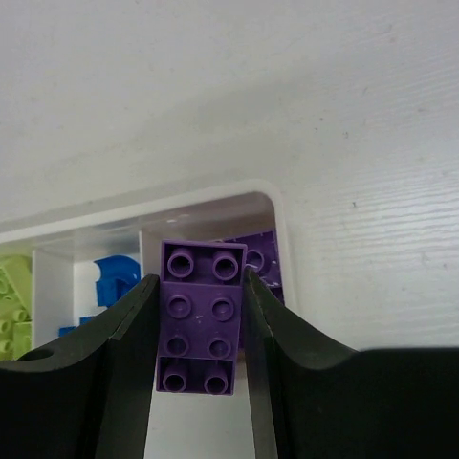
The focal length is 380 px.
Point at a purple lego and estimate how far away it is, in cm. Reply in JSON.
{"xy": [201, 286], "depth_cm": 14.1}
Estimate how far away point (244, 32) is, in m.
0.27
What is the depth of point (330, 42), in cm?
24.5
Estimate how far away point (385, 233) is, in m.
0.21
